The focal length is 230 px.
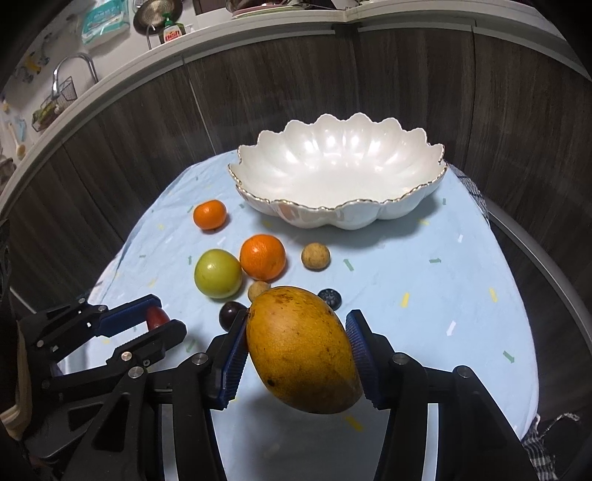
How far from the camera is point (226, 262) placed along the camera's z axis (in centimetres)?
20.2

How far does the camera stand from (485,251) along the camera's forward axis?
0.619 feet

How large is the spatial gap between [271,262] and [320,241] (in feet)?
0.22

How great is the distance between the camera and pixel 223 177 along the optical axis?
39.8cm

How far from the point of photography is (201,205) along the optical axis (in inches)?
10.94

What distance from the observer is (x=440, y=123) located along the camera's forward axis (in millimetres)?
341

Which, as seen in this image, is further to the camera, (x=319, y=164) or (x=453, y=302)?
(x=319, y=164)

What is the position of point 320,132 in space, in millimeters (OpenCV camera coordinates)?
(37, -220, 368)

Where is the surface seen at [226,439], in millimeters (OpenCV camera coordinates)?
(-56, 141, 125)

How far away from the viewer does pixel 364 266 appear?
0.710 ft

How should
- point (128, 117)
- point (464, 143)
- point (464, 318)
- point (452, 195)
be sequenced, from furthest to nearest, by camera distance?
point (128, 117), point (464, 143), point (452, 195), point (464, 318)

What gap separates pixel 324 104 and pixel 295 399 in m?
0.67

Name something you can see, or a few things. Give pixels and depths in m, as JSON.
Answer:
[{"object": "large yellow mango", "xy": [303, 352], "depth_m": 0.090}]

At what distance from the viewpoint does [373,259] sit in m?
0.22

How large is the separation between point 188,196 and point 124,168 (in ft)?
0.97

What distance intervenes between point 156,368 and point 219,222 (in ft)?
0.64

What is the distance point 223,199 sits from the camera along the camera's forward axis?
34.6cm

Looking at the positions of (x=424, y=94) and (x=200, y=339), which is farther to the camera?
(x=424, y=94)
